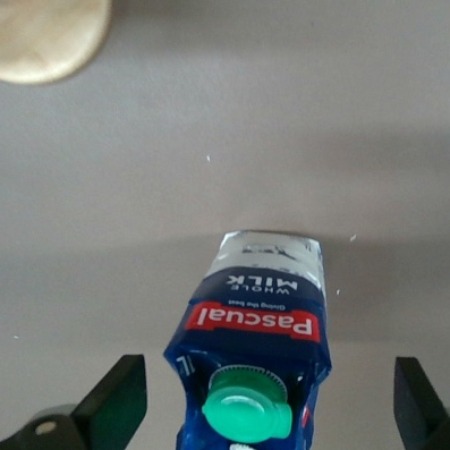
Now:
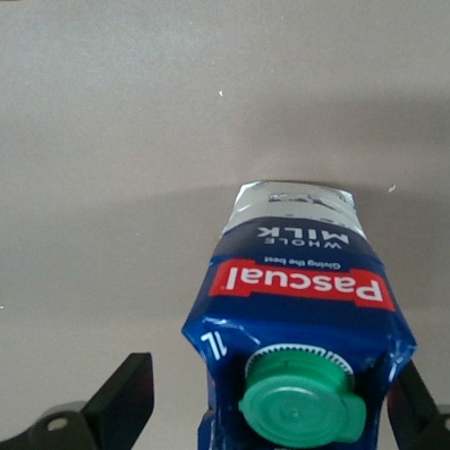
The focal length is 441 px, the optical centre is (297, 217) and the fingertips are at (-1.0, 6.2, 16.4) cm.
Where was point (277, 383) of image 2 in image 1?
[230, 394]
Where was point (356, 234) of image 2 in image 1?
[307, 280]
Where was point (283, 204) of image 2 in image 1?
[253, 255]
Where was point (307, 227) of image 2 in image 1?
[267, 275]
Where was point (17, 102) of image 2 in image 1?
[38, 164]
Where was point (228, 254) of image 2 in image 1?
[201, 298]
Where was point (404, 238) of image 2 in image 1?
[365, 278]
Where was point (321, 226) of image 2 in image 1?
[278, 274]
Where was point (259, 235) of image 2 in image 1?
[227, 282]
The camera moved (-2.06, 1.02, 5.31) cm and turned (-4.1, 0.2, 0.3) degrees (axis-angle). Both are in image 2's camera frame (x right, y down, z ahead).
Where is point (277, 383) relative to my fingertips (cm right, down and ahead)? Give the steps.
In image 1: (230, 394)
Lens distortion: small
Without the rotation = (230, 394) rotated by (4.1, -0.2, -0.3) degrees = (231, 359)
Disparity in x = 231 - 277 = -46 px
Pixels from centre = 231 - 297 = -66 px
Depth = (focal length * move right - pixels from centre * move ahead) / disparity = (441 * (-2.06) - (-66) * 5.31) / (-46) = (-908.46 - (-350.46)) / (-46) = -558 / (-46) = 12.1 cm
Right of the camera = (x - centre x) * depth / focal length = (277 - 297) * 12.1 / 441 = -0.5 cm
Down from the camera = (y - centre y) * depth / focal length = (383 - 217) * 12.1 / 441 = 4.6 cm
From the fingertips = (right, down, depth) - fingertips = (-0.5, 4.6, 12.1) - (-1.0, 6.2, 16.4) = (0.5, -1.6, -4.3) cm
Would closing now pinch that exact spot? no
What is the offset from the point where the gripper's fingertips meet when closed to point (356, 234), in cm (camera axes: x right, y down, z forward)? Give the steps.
In image 1: (307, 280)
Lens distortion: small
Without the rotation = (307, 280) rotated by (4.1, -0.2, -0.3) degrees = (306, 248)
Disparity in x = 306 - 356 = -50 px
Pixels from centre = 306 - 297 = 9 px
Depth = (focal length * move right - pixels from centre * move ahead) / disparity = (441 * (-2.06) - 9 * 5.31) / (-50) = (-908.46 - 47.79) / (-50) = -956.25 / (-50) = 19.1 cm
Right of the camera = (x - centre x) * depth / focal length = (356 - 297) * 19.1 / 441 = 2.6 cm
Down from the camera = (y - centre y) * depth / focal length = (234 - 217) * 19.1 / 441 = 0.7 cm
From the fingertips = (right, down, depth) - fingertips = (2.6, 0.7, 19.1) - (-1.0, 6.2, 16.4) = (3.6, -5.5, 2.7) cm
Would closing now pinch that exact spot? no
